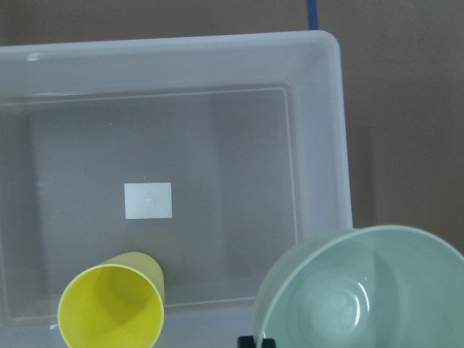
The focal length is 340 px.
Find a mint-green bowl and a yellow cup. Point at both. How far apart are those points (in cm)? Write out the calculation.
Mint-green bowl: at (362, 291), depth ≈ 20.9 cm
Yellow cup: at (112, 308), depth ≈ 29.2 cm
Gap in the image plane ≈ 19.0 cm
Depth gap = 29.2 - 20.9 = 8.3 cm
Total distance = sqrt(gap in the image plane^2 + depth gap^2) = sqrt(19.0^2 + 8.3^2) = 20.7 cm
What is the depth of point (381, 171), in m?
0.345
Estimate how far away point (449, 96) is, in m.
0.349
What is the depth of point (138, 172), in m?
0.324
